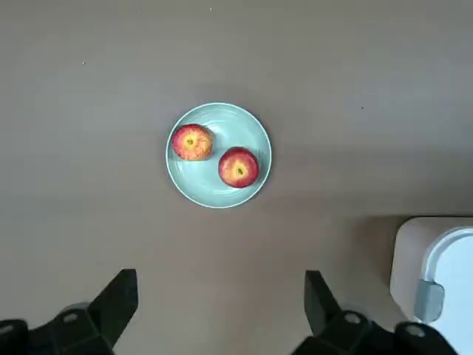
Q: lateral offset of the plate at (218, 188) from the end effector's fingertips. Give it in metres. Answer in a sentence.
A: The sideways correction needed to align the end effector with the plate at (218, 188) is 0.037 metres to the left.
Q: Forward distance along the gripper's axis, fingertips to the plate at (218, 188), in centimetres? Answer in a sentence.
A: The fingertips would draw even with the plate at (218, 188) after a forward move of 41.4 centimetres.
